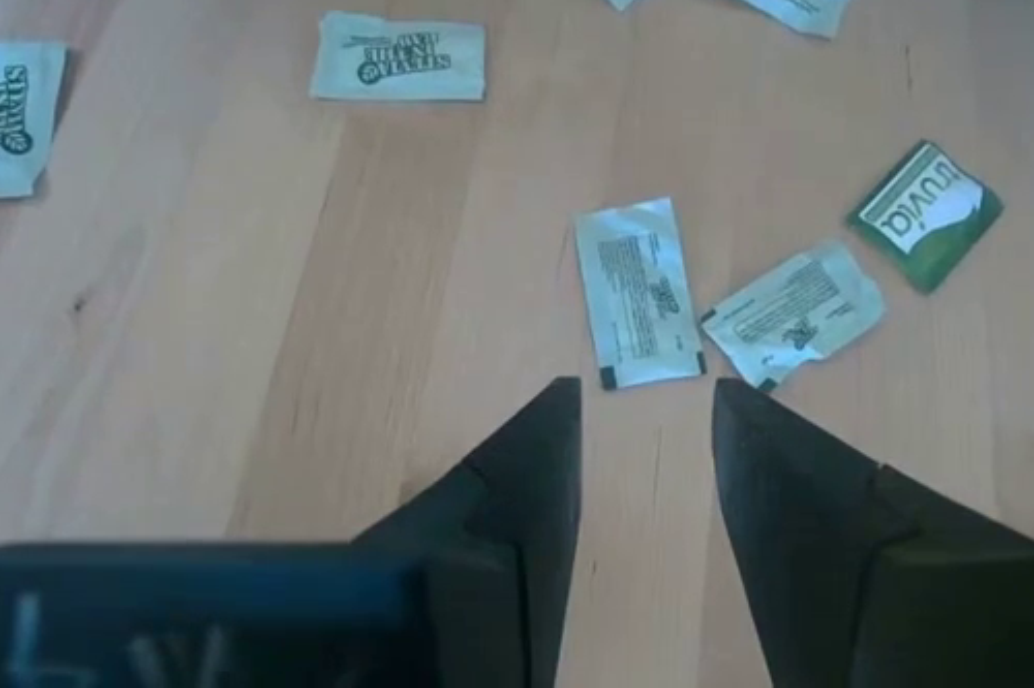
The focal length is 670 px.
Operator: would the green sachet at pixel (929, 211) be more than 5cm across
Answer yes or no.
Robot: No
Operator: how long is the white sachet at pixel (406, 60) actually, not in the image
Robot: 6.0cm
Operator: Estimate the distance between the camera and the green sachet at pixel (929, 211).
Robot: 24.5cm
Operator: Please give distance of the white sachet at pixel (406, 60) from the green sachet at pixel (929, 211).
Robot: 20.0cm
